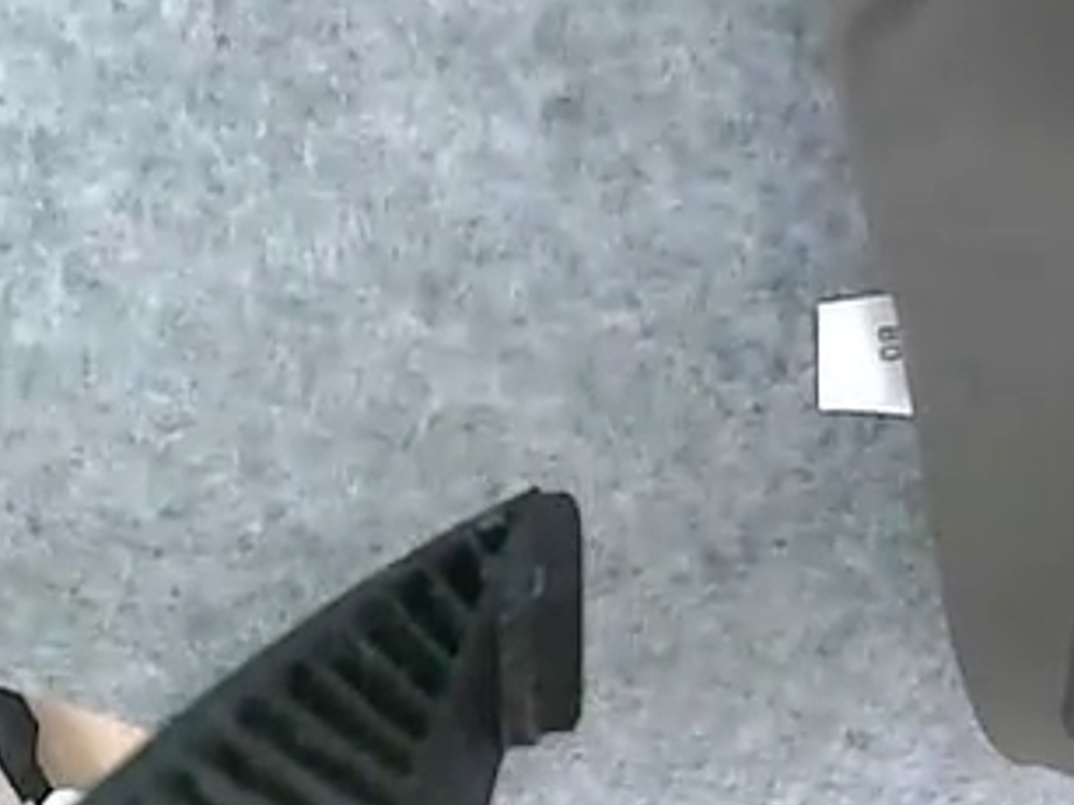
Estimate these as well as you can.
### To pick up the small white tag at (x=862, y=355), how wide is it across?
~1.1 centimeters

